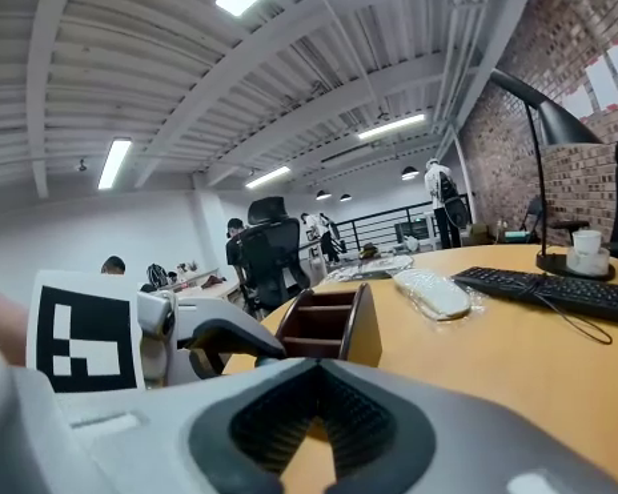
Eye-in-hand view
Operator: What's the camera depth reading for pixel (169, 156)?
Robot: 3.2 m.
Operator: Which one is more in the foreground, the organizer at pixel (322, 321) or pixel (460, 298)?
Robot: The organizer at pixel (322, 321).
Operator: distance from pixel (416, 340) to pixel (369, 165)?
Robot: Roughly 5.3 m in a straight line.
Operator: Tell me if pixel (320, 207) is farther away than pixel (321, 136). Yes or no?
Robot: Yes.
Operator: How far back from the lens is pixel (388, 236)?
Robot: About 4.7 m.
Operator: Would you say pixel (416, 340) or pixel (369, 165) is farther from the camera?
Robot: Pixel (369, 165), it's more distant.
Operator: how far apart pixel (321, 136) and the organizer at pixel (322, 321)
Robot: Approximately 4.9 m.
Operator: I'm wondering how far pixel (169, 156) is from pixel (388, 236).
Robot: ~5.0 m
